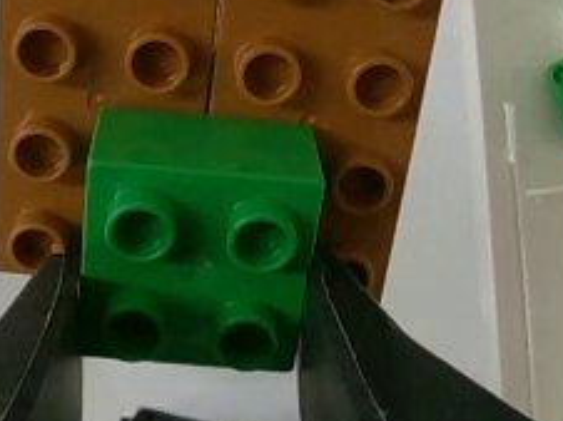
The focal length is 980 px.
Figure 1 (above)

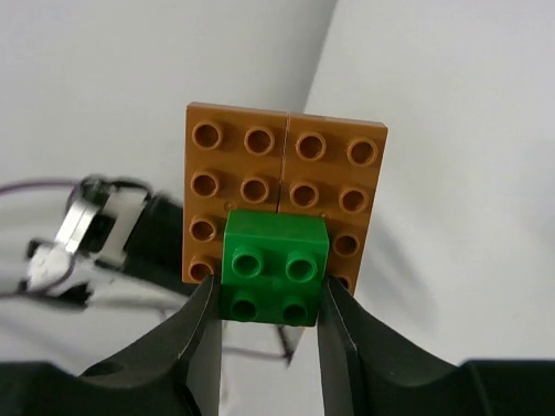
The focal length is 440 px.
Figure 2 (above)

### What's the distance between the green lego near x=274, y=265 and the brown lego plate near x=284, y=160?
32 mm

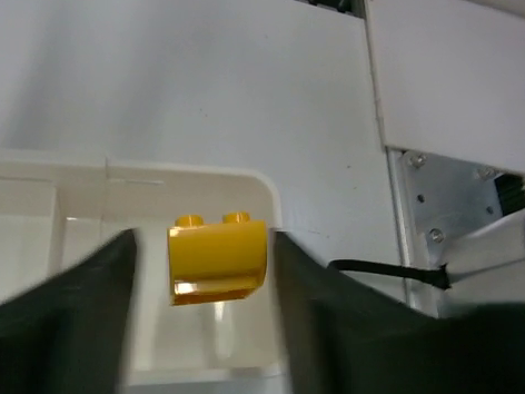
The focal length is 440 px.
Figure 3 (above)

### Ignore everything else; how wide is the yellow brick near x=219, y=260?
29 mm

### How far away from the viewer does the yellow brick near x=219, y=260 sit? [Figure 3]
130 mm

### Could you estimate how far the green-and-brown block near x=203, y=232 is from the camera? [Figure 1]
130 mm

